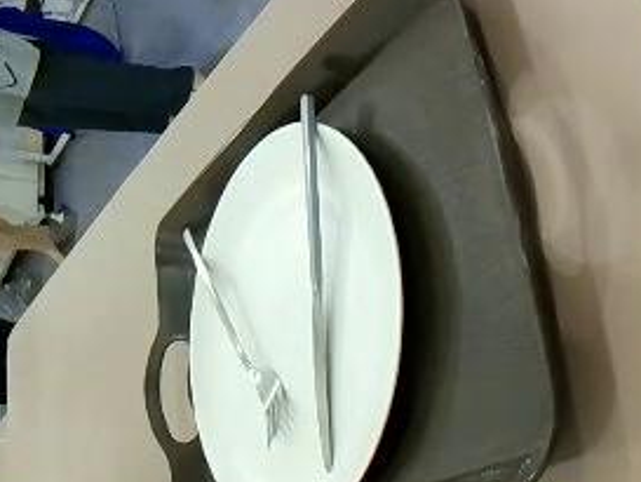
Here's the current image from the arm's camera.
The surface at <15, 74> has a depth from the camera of 219.5 centimeters.
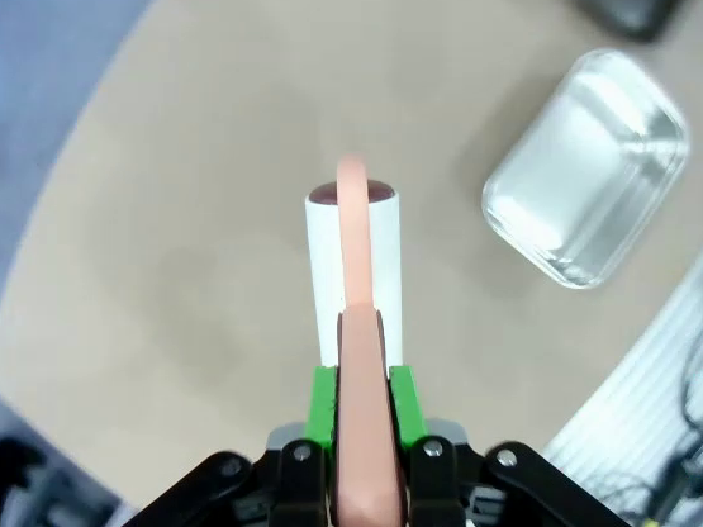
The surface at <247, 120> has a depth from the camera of 38.5 centimeters.
